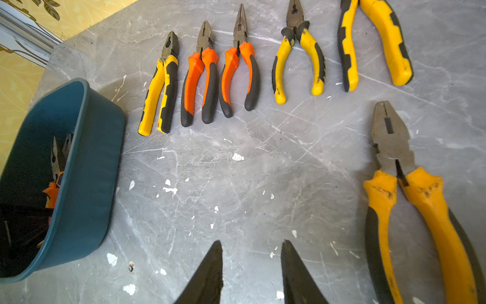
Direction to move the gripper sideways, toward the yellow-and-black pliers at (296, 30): right.
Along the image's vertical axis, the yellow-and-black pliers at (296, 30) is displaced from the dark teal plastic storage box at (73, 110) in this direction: up.
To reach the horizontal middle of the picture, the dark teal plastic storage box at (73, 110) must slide right.
